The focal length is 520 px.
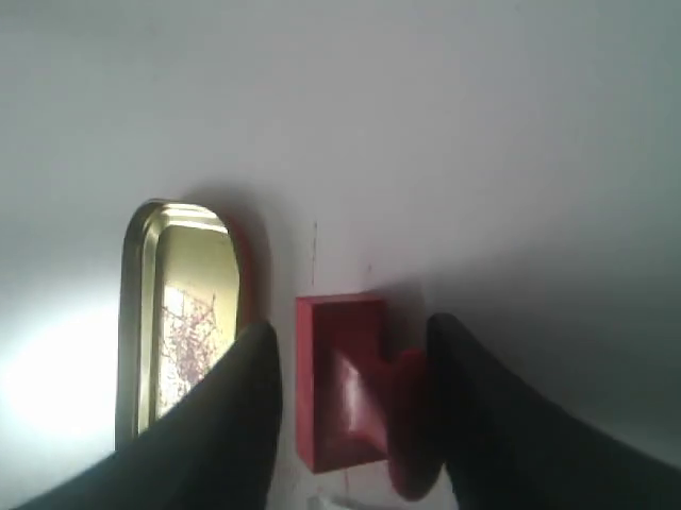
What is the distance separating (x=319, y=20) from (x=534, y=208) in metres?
0.086

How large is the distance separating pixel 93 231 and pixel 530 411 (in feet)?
0.741

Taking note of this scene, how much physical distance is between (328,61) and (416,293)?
72 millimetres

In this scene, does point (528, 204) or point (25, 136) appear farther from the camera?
point (25, 136)

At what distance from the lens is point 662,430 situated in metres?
0.097

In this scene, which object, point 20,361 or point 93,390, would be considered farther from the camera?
point 20,361

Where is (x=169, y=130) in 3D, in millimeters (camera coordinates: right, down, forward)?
(-66, -40, 206)

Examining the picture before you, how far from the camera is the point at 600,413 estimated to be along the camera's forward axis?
0.342ft

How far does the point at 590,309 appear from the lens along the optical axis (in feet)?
0.349

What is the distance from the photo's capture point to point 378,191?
0.461 feet

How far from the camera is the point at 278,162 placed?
0.166 m

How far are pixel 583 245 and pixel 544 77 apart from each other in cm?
3.7

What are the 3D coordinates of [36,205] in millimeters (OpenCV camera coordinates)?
(-168, -15, 295)

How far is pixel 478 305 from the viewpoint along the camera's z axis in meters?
0.122

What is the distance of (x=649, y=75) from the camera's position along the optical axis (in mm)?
100

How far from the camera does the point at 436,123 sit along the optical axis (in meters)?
0.129

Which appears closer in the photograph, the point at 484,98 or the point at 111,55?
the point at 484,98

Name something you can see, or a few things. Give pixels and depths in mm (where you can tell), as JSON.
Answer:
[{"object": "lid", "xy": [176, 308]}, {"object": "stamp", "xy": [346, 383], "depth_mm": 118}]
